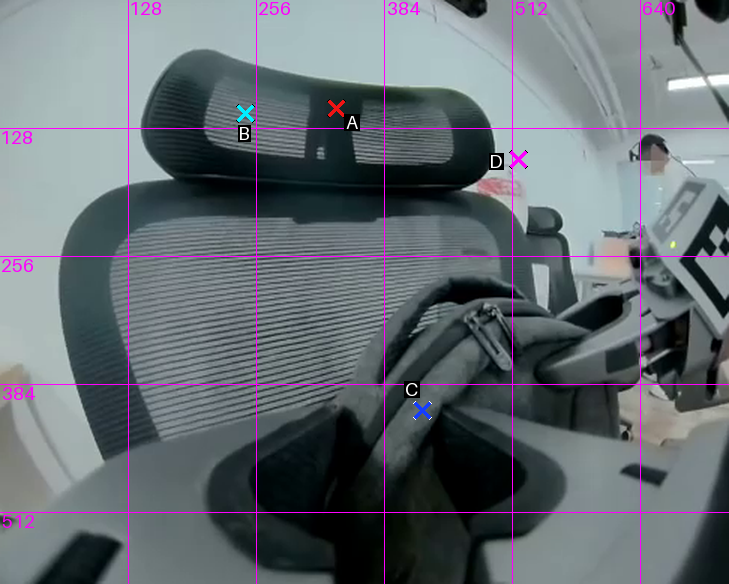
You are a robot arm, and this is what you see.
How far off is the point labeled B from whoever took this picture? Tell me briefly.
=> Roughly 17.3 cm from the viewpoint.
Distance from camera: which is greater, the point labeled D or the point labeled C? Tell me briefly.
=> Probably the point labeled D.
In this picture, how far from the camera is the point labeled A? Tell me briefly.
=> Close to 21.1 cm.
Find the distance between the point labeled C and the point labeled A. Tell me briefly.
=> approx 28.4 cm
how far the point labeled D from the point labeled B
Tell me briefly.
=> roughly 138.7 cm
